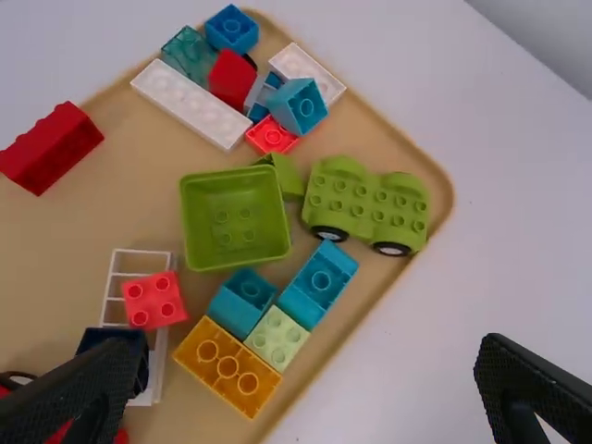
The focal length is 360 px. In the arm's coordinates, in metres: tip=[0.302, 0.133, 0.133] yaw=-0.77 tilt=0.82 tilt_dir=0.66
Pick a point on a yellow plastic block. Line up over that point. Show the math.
Yellow plastic block: at (208, 353)
Where the gripper would land: (271, 357)
Error right in the picture ≈ -0.040 m
Error up in the picture ≈ 0.002 m
Picture right, in the arm's axes = (cos(yaw), sin(yaw)) = (cos(-0.77), sin(-0.77)) = (0.718, -0.696)
Picture up, in the arm's axes = (-sin(yaw), cos(yaw)) = (0.696, 0.718)
Move = error right × picture right + error up × picture up = -0.040 × (0.718, -0.696) + 0.002 × (0.696, 0.718) = (-0.027, 0.029) m
Goal = tip + move = (0.302, 0.133) + (-0.027, 0.029) = (0.275, 0.162) m
Length of the move = √((-0.027)² + 0.029²) = 0.040 m
Lined up before moving (within 0.02 m)? 0.040 ≥ 0.02, so no
